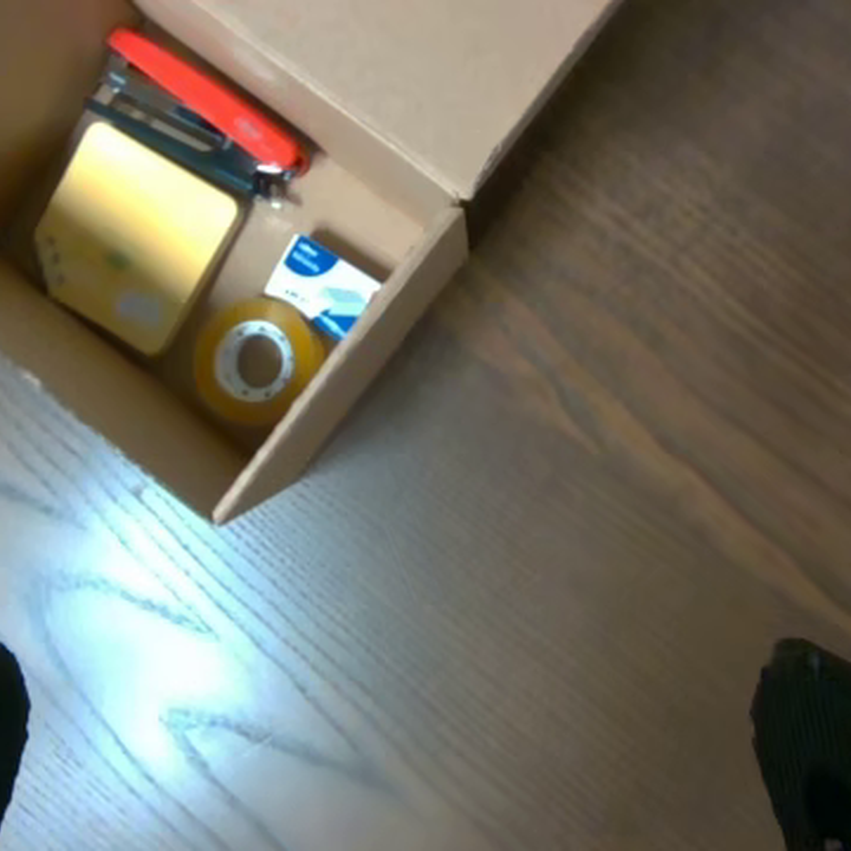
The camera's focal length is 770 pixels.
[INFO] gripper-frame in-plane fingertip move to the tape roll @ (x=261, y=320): left: 0.053 meters, down: 0.027 meters
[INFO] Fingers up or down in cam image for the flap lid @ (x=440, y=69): up
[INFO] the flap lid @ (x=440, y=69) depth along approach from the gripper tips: 0.187 meters
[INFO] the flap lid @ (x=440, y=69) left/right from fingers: right: 0.018 meters
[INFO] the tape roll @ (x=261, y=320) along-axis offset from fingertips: 0.250 meters
